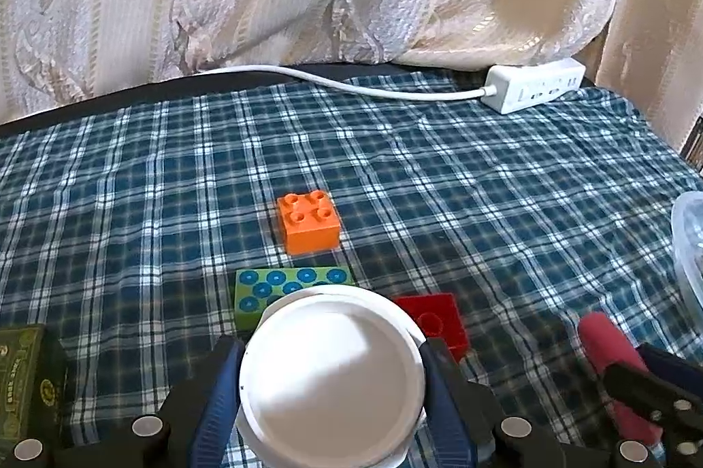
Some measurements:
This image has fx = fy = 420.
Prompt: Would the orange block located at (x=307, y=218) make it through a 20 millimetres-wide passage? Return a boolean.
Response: False

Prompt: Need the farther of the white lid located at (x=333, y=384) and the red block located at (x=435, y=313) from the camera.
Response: red block

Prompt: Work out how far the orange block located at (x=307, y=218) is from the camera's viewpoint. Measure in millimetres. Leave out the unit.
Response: 241

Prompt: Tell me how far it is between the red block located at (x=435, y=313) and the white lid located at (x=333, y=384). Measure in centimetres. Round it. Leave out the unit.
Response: 10

